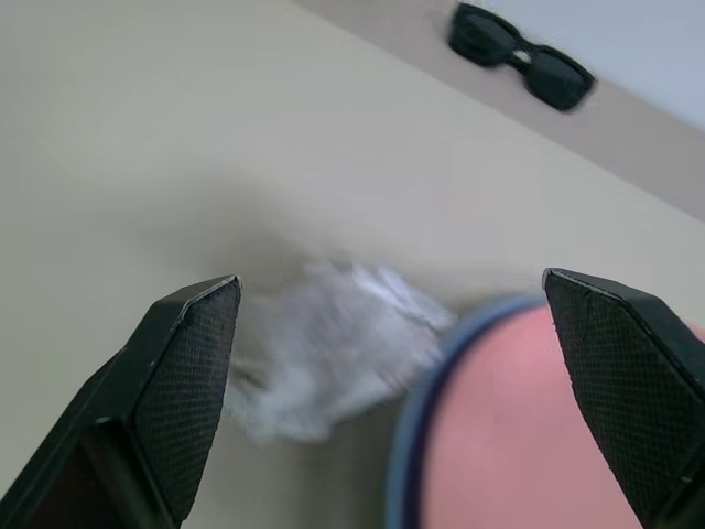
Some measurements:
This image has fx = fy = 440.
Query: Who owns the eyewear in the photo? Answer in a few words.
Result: Can't tell from the photo.
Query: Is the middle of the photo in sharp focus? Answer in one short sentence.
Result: No, the middle of the photo looks blurry.
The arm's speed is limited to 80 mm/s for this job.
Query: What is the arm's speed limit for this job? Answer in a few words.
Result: 80 mm/s
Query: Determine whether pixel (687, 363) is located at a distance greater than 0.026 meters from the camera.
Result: yes
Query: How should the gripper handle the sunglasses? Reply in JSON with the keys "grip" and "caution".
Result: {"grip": "close gently on the frame", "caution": "avoid pressing on or scratching the lenses"}
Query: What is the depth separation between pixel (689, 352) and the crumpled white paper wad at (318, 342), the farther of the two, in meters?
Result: 0.086 meters
